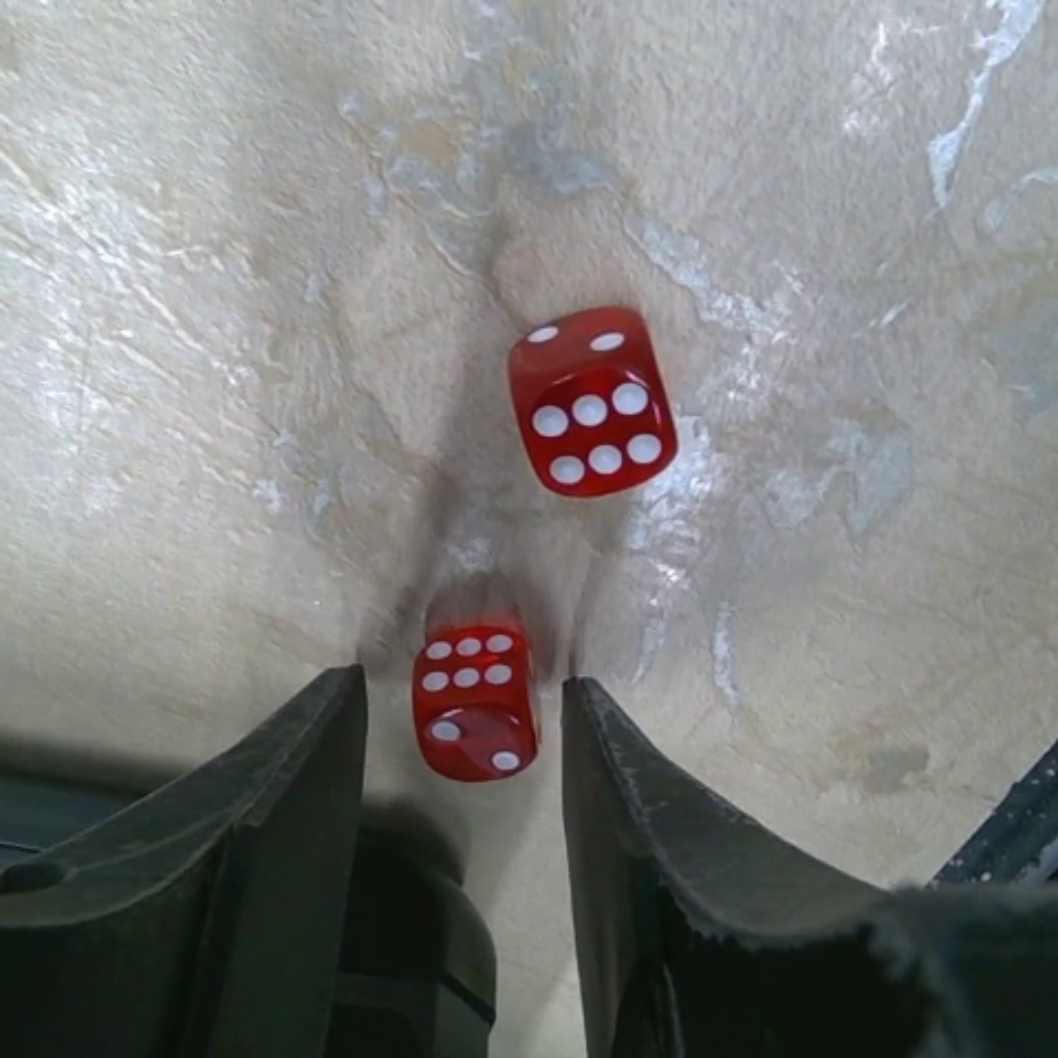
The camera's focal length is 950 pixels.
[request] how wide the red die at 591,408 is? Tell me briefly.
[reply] Side to side, the width of the red die at 591,408 is about 1.7 centimeters.
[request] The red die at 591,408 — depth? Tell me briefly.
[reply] The red die at 591,408 has a depth from the camera of 10.9 centimeters.
